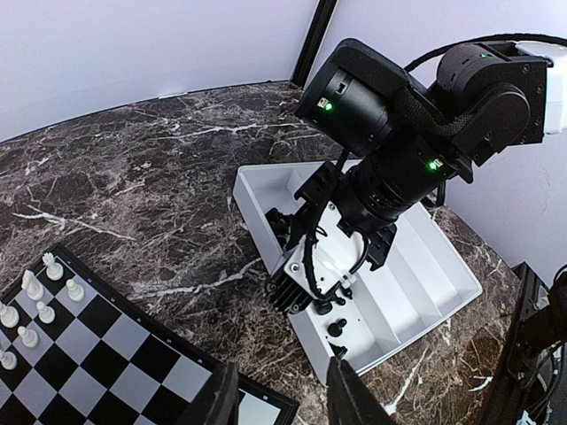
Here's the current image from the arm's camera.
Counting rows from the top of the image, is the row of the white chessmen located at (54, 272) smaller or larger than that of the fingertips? Smaller
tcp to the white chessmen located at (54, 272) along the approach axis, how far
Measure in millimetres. 123 mm
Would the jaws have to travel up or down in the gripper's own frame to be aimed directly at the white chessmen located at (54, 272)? Down
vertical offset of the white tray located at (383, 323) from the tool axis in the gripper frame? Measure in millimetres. 136 mm down
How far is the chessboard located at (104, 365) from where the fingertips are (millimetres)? 193 mm
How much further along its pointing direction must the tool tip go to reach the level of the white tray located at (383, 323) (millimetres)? 158 mm
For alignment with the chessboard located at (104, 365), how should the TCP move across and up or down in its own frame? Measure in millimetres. 144 mm left, 109 mm down
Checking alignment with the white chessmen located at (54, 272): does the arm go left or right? Left
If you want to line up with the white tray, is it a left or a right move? Right
